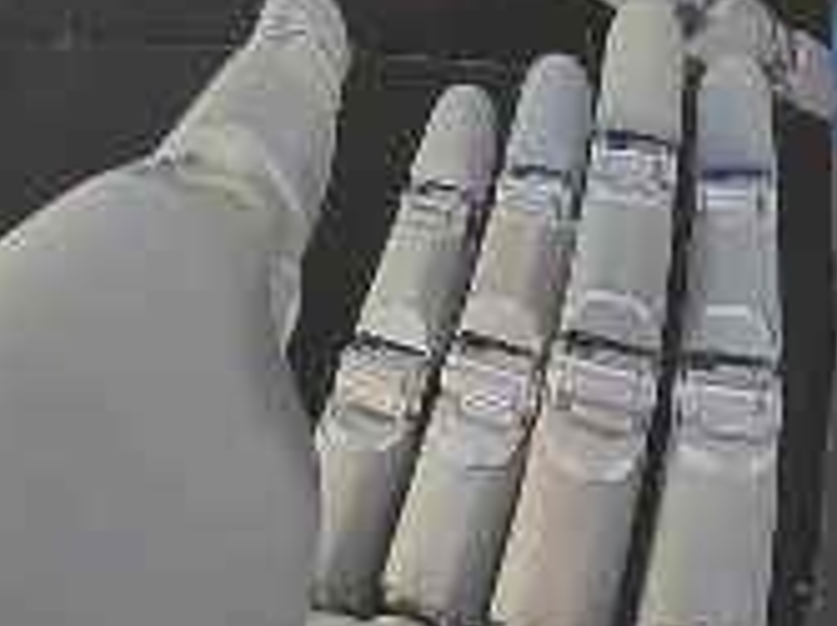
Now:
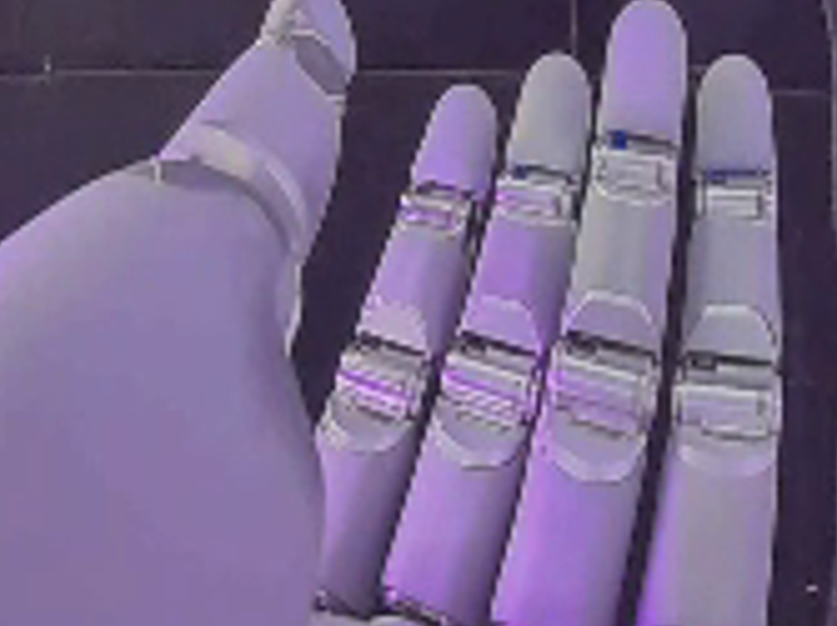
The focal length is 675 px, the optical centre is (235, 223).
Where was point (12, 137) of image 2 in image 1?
[31, 104]
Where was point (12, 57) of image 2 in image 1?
[32, 24]
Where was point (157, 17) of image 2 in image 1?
out of view
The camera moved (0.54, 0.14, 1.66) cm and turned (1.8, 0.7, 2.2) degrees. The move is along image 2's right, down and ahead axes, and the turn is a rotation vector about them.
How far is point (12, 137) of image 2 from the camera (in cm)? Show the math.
Match in image 1: (31, 104)
Lens distortion: too large to triangulate
Estimated depth: about 95.9 cm
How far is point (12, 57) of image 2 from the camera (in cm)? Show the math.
Match in image 1: (32, 24)
Lens distortion: too large to triangulate
Estimated depth: about 100.8 cm
